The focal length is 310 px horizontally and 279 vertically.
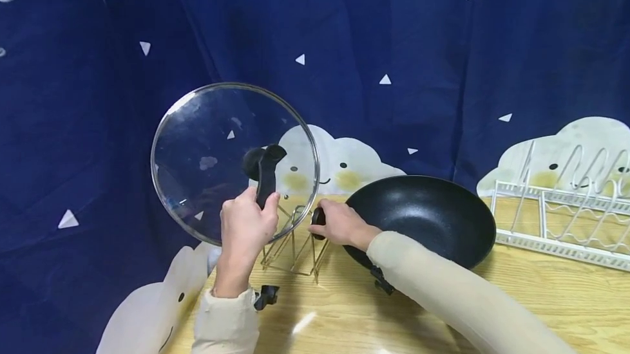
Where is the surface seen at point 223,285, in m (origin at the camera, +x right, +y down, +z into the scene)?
(-0.108, 0.145, 0.382)

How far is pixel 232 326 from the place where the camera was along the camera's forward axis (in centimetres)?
36.9

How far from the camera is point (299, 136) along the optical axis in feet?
2.58

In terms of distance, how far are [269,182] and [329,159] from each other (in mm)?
322

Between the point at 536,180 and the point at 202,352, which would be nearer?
the point at 202,352

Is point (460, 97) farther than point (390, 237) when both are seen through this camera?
Yes

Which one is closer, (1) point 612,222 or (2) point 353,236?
(2) point 353,236

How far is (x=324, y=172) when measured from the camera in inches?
32.05

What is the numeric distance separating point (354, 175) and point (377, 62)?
0.33 metres

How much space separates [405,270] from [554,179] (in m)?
0.50

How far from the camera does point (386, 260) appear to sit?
0.41 m

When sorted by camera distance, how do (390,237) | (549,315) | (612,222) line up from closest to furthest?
(390,237), (549,315), (612,222)

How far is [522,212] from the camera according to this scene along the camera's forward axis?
2.190 ft

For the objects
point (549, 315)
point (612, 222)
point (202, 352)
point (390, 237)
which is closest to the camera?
point (202, 352)

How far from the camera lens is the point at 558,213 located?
2.076ft

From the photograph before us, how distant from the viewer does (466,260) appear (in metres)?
0.53

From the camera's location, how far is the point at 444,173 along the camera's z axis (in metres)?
0.72

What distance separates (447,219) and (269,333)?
436 millimetres

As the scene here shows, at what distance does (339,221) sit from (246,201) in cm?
16.5

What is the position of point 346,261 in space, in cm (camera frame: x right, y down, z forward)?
(6.7, 20.1, 65.2)

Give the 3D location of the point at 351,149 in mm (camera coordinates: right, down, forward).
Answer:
(90, -76, 749)

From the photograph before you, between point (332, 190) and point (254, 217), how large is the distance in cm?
44.0

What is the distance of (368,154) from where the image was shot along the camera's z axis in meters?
0.74
